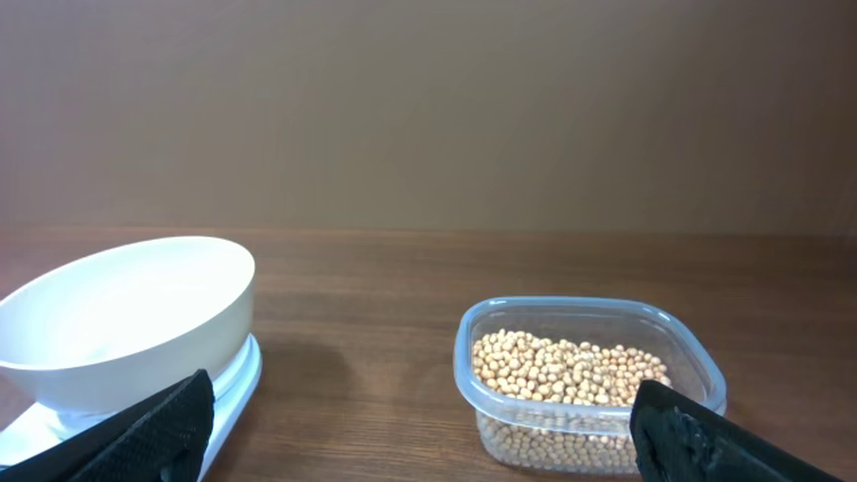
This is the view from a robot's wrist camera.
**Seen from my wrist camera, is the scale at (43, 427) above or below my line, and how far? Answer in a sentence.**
The vertical component of the scale's offset from the gripper axis, in the wrist image, is 17.2 cm down.

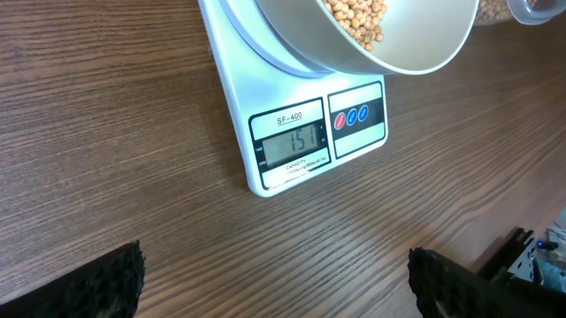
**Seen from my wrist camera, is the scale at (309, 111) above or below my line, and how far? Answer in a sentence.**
The vertical component of the scale's offset from the gripper axis, in the wrist image, is 0.9 cm up.

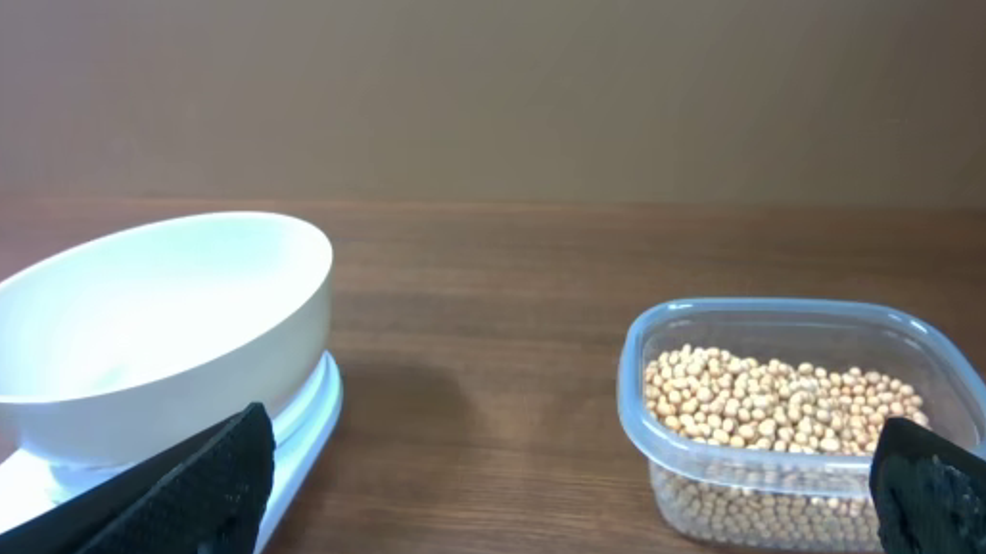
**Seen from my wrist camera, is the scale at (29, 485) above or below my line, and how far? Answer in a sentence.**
The vertical component of the scale's offset from the gripper axis, in the wrist image, is 17.2 cm down.

